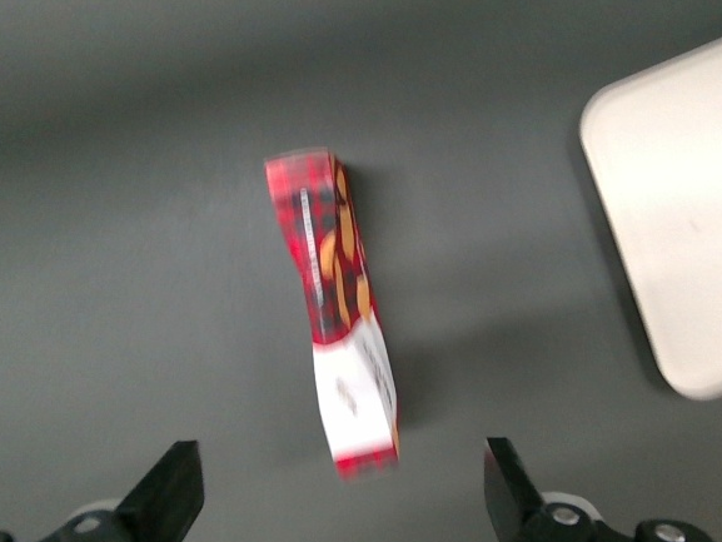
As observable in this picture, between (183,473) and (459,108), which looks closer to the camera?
(183,473)

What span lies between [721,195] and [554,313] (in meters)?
0.16

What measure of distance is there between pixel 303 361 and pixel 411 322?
97mm

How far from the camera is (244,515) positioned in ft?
1.39

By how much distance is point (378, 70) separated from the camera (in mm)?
390

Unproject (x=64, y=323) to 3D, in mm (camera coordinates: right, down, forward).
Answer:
(-250, 45, 414)

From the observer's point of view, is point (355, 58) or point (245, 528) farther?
point (245, 528)

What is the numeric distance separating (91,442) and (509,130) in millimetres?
441

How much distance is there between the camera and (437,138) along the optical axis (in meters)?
0.39

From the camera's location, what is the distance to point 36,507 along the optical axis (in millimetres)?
429

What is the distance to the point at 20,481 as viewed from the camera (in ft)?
1.40

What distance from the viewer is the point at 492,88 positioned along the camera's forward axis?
388 millimetres

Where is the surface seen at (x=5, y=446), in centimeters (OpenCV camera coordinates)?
(-30.9, 15.3, 42.4)

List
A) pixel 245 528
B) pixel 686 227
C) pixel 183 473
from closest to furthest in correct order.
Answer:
pixel 183 473
pixel 686 227
pixel 245 528

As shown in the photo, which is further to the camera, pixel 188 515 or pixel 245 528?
pixel 245 528

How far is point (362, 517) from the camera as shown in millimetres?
421

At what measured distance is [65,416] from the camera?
42.1 centimetres

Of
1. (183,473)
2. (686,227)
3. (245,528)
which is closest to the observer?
(183,473)

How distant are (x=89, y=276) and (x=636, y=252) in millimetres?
453

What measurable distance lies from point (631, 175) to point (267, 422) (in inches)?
14.35

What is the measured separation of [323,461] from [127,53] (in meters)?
0.37

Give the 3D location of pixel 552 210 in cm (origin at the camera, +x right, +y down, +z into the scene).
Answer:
(15.7, -4.9, 39.4)

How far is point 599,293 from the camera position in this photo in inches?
15.65
